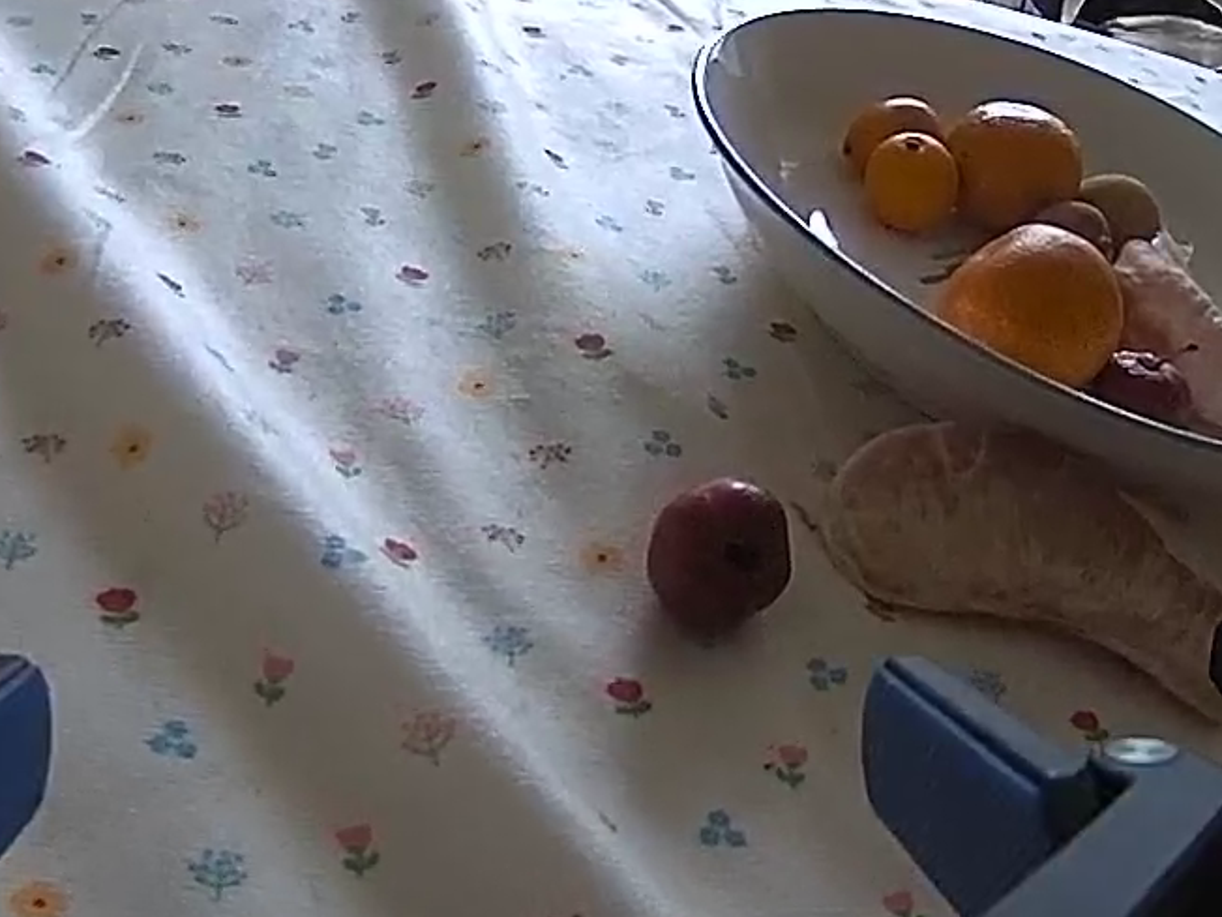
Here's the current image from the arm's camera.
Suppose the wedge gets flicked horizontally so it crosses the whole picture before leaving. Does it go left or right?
Left
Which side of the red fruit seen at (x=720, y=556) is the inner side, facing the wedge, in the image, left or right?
Right
